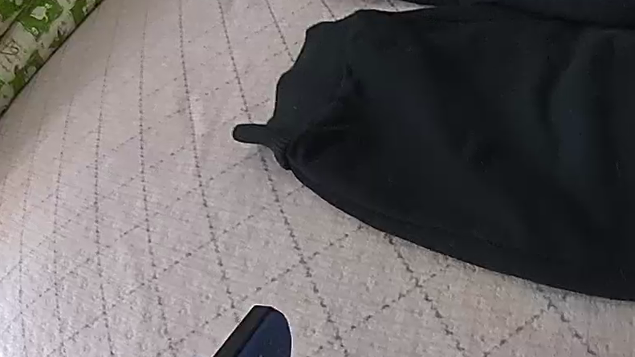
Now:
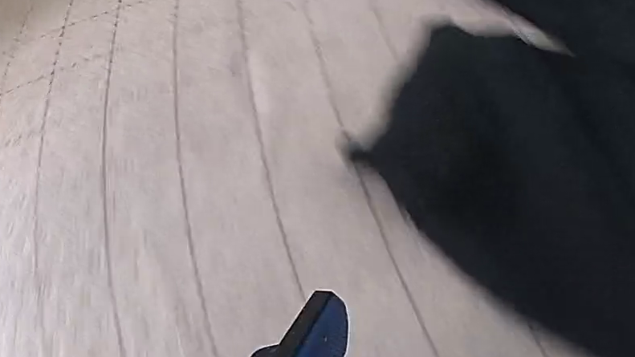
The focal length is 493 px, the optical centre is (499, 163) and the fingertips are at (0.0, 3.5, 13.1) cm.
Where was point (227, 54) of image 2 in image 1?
[175, 102]
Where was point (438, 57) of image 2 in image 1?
[312, 48]
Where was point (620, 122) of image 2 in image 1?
[479, 53]
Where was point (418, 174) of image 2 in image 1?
[290, 136]
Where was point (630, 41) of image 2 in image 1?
out of view
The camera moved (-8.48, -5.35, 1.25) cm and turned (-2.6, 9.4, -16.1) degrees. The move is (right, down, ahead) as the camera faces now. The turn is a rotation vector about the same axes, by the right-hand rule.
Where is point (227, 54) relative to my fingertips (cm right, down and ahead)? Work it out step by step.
Same point in image 1: (175, 102)
Lens distortion: too large to triangulate
Depth ~ 19.2 cm
Right of the camera ~ -12.1 cm
Down from the camera ~ -4.9 cm
Offset = (right, down, depth) - fingertips = (-12.1, -4.9, 19.2) - (0.0, 3.5, 13.1) = (-12.1, -8.4, 6.1) cm
Would closing now pinch that exact spot? no
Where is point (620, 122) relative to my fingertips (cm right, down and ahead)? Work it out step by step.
Same point in image 1: (479, 53)
Lens distortion: small
Corrected for the turn = (479, 53) rotated by (2.6, -9.4, 16.1) degrees = (433, 15)
Disparity in x = 433 - 620 = -187 px
Pixels from centre = 433 - 499 = -66 px
Depth = (focal length * move right - pixels from centre * move ahead) / disparity = (493 * (-8.48) - (-66) * 1.25) / (-187) = (-4180.64 - (-82.5)) / (-187) = -4098.14 / (-187) = 21.9 cm
Right of the camera = (x - centre x) * depth / focal length = (620 - 499) * 21.9 / 493 = 5.4 cm
Down from the camera = (y - centre y) * depth / focal length = (122 - 163) * 21.9 / 493 = -1.8 cm
Offset = (right, down, depth) - fingertips = (5.4, -1.8, 21.9) - (0.0, 3.5, 13.1) = (5.4, -5.3, 8.8) cm
Would closing now pinch that exact spot? no
